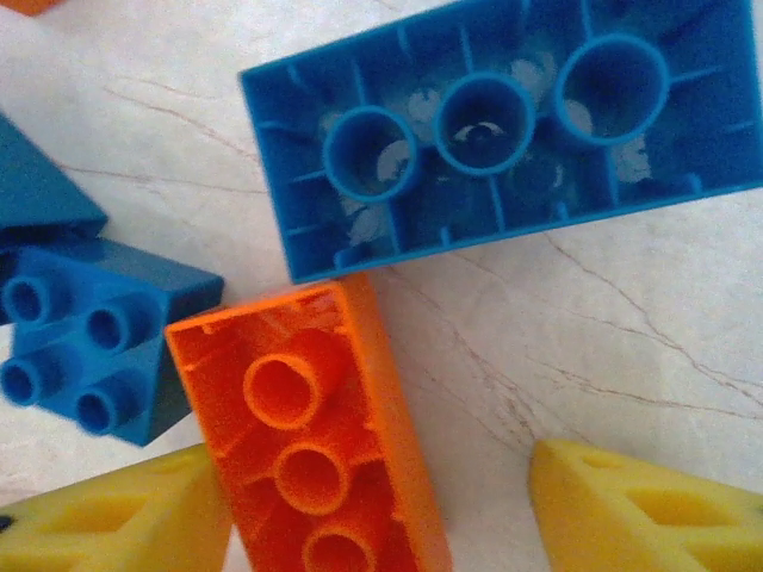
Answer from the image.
The long blue brick at (501,131), as compared with the small blue studded brick at (95,334), is found further to the right in the image.
Looking at the image, the small blue studded brick at (95,334) is positioned relative to the long blue brick at (501,131) in this vertical direction: down.
